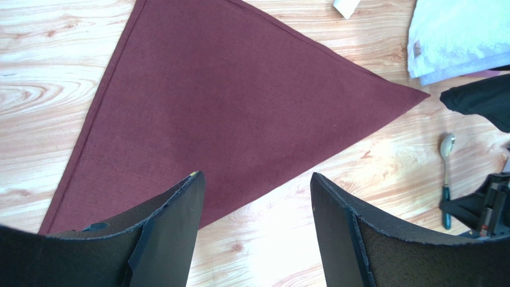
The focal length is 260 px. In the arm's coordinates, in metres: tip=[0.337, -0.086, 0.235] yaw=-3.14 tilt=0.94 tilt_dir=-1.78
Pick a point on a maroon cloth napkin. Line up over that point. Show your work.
Maroon cloth napkin: at (231, 101)
Spot straight below the gripper: (213, 163)
Gap right in the picture ≈ 0.023 m
Gap up in the picture ≈ 0.090 m
Picture right, in the arm's axes = (cos(yaw), sin(yaw)) = (cos(-3.14), sin(-3.14)) = (-1.000, -0.002)
Picture up, in the arm's axes = (-sin(yaw), cos(yaw)) = (0.002, -1.000)
Move = gap right × picture right + gap up × picture up = 0.023 × (-1.000, -0.002) + 0.090 × (0.002, -1.000) = (-0.023, -0.090) m
Target = tip + move = (0.337, -0.086) + (-0.023, -0.090) = (0.314, -0.176) m
Distance to move = √((-0.023)² + (-0.090)²) = 0.093 m
Lined up to begin with (within 0.02 m)? 0.093 ≥ 0.02, so no
